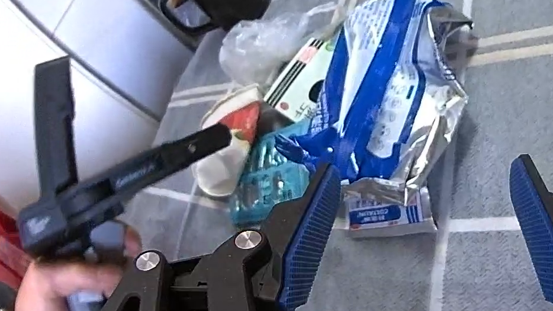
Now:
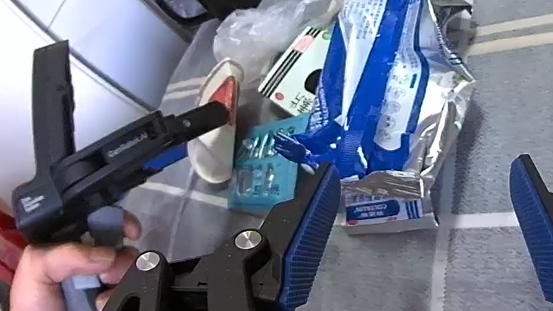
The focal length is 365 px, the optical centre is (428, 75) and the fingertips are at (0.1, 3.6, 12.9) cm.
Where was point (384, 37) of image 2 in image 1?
[386, 48]
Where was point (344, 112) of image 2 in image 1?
[342, 118]
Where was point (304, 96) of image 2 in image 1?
[308, 106]
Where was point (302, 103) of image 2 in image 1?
[306, 113]
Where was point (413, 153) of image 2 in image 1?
[402, 162]
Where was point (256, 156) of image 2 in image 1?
[260, 166]
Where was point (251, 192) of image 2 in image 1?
[260, 202]
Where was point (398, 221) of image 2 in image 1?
[398, 225]
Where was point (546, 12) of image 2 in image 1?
[542, 25]
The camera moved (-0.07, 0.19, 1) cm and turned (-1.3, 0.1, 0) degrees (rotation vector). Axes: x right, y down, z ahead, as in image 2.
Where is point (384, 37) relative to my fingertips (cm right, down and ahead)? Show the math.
In image 1: (386, 48)
Lens distortion: small
With the camera's turn undone = (386, 48) rotated by (1.3, -0.1, 0) degrees = (385, 40)
Disparity in y = 40 − 37 = 3 px, too small to triangulate
Depth by eye ≈ 21.3 cm
Right of the camera = (x − centre x) × depth / focal length = (384 − 428) × 21.3 / 365 = -2.6 cm
Down from the camera = (y − centre y) × depth / focal length = (37 − 75) × 21.3 / 365 = -2.2 cm
From the fingertips = (right, down, depth) − fingertips = (-2.6, -2.2, 21.3) − (0.1, 3.6, 12.9) = (-2.7, -5.8, 8.4) cm
Is that point where the fingertips would close? no
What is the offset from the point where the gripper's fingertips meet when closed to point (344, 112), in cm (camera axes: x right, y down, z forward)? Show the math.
In image 1: (342, 118)
Lens distortion: small
With the camera's turn undone = (342, 118) rotated by (1.3, -0.1, 0) degrees = (342, 110)
Disparity in x = 342 − 344 = -2 px, too small to triangulate
Depth by eye ≈ 18.9 cm
Right of the camera = (x − centre x) × depth / focal length = (344 − 428) × 18.9 / 365 = -4.3 cm
Down from the camera = (y − centre y) × depth / focal length = (112 − 75) × 18.9 / 365 = 1.9 cm
From the fingertips = (right, down, depth) − fingertips = (-4.3, 1.9, 18.9) − (0.1, 3.6, 12.9) = (-4.4, -1.7, 6.0) cm
Is that point where the fingertips would close? no
